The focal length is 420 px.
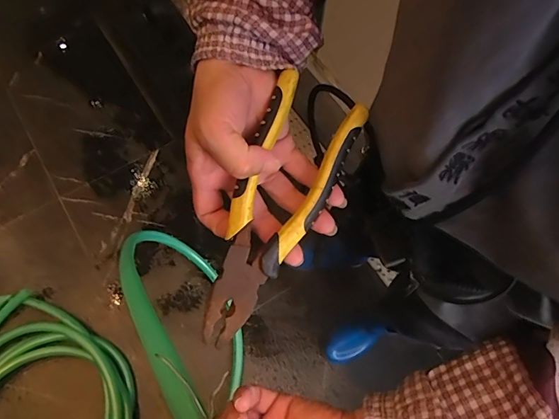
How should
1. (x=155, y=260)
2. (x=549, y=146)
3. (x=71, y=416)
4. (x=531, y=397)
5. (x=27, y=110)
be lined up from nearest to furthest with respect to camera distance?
(x=549, y=146) < (x=531, y=397) < (x=71, y=416) < (x=155, y=260) < (x=27, y=110)

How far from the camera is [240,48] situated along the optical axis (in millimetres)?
266

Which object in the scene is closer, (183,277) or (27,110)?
(183,277)

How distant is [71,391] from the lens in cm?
102.9

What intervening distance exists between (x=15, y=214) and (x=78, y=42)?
0.779 metres

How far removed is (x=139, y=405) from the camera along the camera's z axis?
103.5 centimetres

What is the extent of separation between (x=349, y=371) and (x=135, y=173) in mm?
869

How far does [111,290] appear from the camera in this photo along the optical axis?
1143 mm

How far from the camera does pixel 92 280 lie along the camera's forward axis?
1.183 m

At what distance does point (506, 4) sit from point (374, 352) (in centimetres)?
110.0

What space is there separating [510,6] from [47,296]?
123.9 cm

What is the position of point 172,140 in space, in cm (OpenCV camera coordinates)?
(-34.9, -22.5, 136.2)

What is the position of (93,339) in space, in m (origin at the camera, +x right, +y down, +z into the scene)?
(-0.475, 0.332, 1.069)

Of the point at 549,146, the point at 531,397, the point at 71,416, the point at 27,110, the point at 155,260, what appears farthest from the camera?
the point at 27,110

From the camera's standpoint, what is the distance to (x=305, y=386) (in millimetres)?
1047

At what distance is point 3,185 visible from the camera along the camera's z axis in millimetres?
1267

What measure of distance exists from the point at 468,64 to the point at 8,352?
120.3 centimetres

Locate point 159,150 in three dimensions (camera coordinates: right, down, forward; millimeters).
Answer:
(-383, -189, 1338)

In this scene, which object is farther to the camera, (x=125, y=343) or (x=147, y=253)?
(x=147, y=253)

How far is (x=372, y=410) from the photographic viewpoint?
26.4cm

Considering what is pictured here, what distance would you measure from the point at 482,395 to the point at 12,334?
1150 mm

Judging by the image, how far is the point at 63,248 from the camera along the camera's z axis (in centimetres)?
121.8
